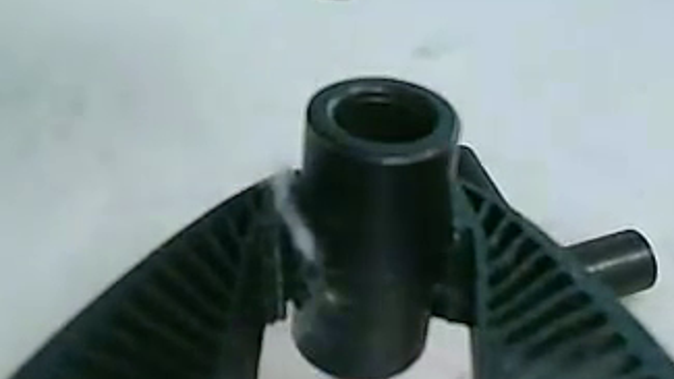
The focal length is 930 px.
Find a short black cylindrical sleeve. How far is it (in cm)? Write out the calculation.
Pixel: (376, 193)
Opposite edges: (288, 225), (453, 235)
Apparent size = √((453 - 288)² + (235 - 225)²) = 165 px
True size ≈ 2.1 cm
Distance = focal length · true size / apparent size = 930 · 2.1 / 165 = 11.8 cm
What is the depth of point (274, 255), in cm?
11.7
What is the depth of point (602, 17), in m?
0.379
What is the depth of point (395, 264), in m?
0.117
